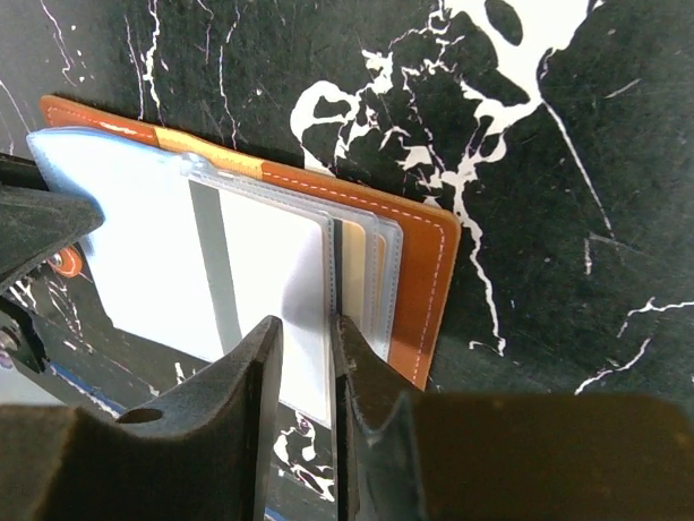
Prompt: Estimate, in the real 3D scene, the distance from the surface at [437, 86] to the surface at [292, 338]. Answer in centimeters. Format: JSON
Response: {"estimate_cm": 10.0}

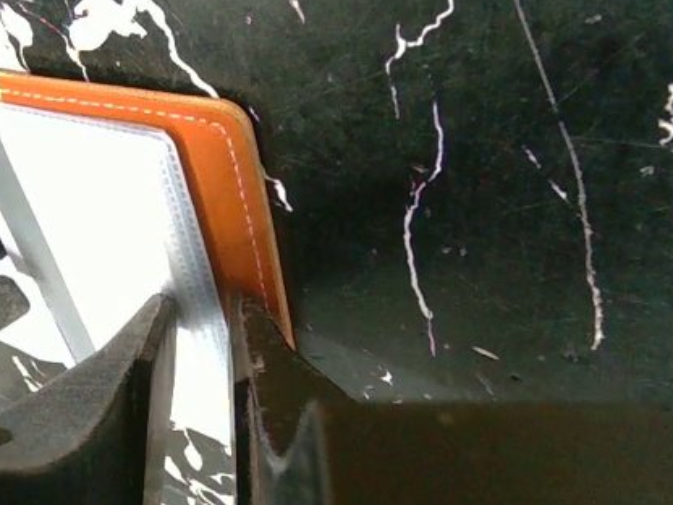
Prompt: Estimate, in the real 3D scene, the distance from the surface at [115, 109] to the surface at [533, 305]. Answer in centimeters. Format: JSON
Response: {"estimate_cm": 8.0}

